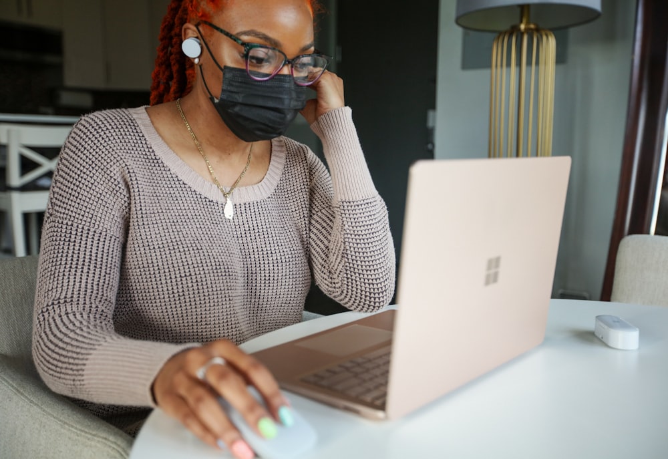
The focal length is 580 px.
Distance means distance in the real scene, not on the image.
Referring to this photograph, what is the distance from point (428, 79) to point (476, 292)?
309cm

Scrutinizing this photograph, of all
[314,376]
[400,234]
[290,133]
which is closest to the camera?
[314,376]

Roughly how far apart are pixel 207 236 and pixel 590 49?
2.27 meters

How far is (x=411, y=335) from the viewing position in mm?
519

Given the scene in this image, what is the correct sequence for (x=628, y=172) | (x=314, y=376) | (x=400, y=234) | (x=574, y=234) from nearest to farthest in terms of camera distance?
1. (x=314, y=376)
2. (x=628, y=172)
3. (x=574, y=234)
4. (x=400, y=234)

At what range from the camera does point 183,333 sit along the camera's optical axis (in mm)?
952

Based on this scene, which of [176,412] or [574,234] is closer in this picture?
[176,412]

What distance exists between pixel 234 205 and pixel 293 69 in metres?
0.26

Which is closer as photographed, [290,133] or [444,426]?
[444,426]

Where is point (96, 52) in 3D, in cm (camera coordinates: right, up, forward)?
(-202, 150, 491)

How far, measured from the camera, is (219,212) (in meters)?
1.00

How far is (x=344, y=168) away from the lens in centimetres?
104

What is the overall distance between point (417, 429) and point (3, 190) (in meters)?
3.83

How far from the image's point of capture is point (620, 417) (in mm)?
606

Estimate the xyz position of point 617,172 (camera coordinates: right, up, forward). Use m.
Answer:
(1.27, 0.26, 2.59)

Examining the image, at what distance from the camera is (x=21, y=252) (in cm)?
284

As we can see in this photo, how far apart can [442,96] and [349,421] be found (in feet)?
9.05

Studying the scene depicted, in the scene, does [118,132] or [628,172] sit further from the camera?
[628,172]

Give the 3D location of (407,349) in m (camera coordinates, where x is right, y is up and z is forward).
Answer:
(0.07, -0.11, 0.52)

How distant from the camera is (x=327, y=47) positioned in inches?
159

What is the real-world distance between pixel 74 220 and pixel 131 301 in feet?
0.58

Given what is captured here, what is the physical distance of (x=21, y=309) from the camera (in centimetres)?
99

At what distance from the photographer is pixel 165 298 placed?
36.5 inches
